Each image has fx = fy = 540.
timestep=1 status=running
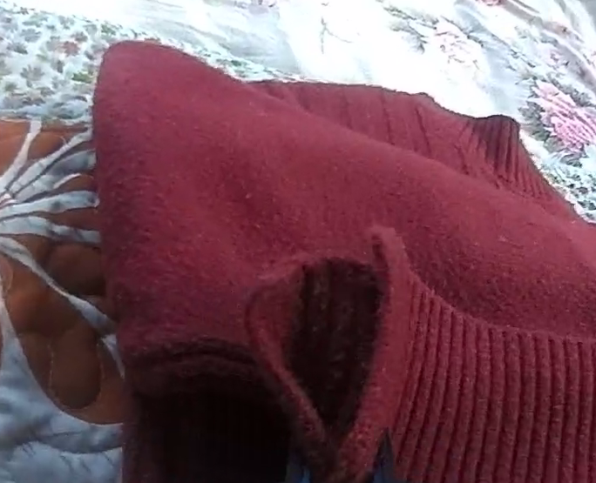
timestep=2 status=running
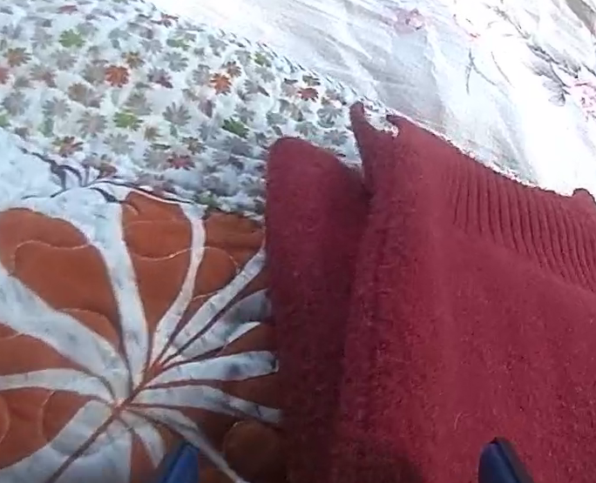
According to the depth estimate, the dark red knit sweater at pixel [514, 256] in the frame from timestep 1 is 206 millimeters from the camera.
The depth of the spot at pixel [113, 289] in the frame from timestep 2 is 150 millimeters.
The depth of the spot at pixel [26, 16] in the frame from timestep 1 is 303 millimeters.
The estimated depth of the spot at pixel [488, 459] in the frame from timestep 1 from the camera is 155 millimeters.
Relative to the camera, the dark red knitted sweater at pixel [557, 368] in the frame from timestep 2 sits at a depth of 177 millimeters.
